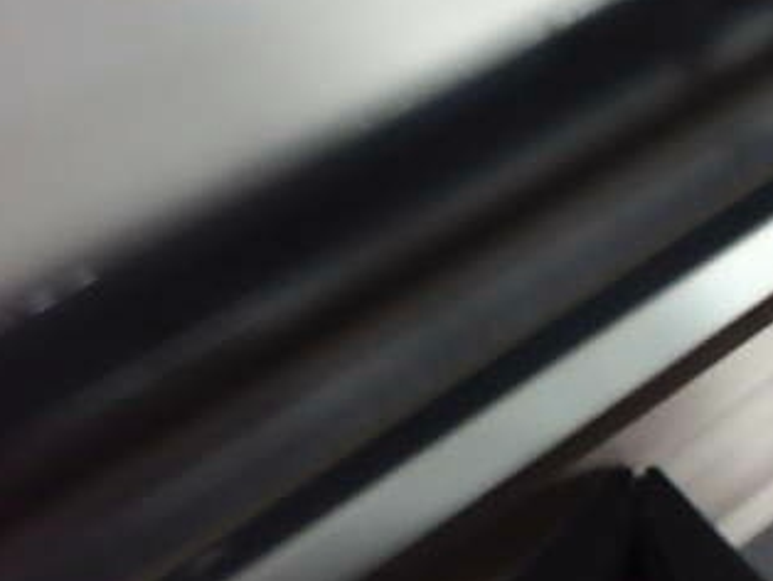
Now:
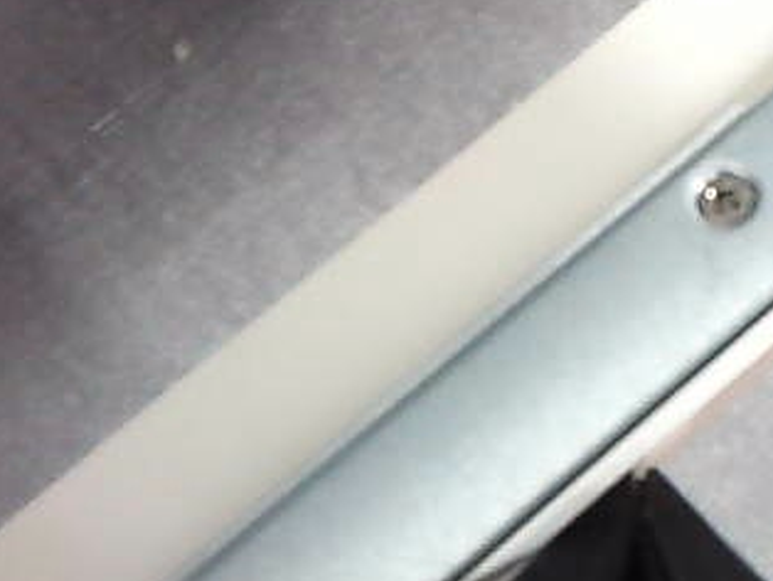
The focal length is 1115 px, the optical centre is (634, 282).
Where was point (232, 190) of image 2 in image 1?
hidden
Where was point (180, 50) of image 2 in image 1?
hidden
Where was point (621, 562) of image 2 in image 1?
on the gripper
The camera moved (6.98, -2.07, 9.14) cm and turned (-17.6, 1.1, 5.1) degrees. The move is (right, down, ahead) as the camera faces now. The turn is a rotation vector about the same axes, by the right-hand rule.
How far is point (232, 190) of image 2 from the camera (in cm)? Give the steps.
In image 1: hidden, so can't triangulate
Depth by eye ≈ 23.1 cm
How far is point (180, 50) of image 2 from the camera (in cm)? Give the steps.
In image 1: hidden, so can't triangulate
Depth by eye ≈ 22.7 cm
